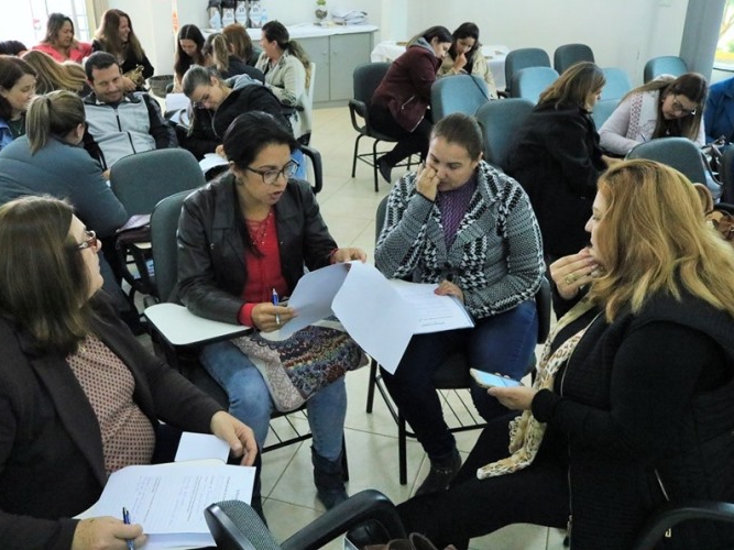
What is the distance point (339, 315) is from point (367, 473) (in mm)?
796

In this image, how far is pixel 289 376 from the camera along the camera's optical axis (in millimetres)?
1838

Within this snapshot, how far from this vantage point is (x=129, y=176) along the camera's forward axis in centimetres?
268

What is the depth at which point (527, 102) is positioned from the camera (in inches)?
147

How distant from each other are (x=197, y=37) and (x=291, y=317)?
13.2 ft

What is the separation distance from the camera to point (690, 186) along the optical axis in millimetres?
1446

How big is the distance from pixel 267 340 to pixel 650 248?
1.03 metres

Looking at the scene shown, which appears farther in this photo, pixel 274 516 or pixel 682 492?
pixel 274 516

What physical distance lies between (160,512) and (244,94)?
107 inches

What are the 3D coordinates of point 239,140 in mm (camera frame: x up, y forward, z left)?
(382, 1880, 362)

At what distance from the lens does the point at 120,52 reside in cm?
534

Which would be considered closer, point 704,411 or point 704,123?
point 704,411

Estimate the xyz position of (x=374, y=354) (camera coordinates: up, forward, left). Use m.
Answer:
(-0.20, 1.71, -0.02)

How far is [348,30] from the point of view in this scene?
300 inches

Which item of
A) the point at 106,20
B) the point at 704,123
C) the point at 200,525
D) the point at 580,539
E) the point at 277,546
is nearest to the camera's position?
the point at 277,546

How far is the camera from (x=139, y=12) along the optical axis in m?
7.68

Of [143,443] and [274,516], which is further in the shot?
[274,516]

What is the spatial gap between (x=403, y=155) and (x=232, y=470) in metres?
3.91

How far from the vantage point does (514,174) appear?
10.6 feet

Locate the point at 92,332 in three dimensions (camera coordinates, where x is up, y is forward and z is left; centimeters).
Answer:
(-12, 141, 59)

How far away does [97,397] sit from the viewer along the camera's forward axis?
53.6 inches

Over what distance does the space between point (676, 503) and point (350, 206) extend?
12.1ft

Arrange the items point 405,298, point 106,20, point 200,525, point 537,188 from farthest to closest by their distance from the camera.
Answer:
point 106,20, point 537,188, point 405,298, point 200,525
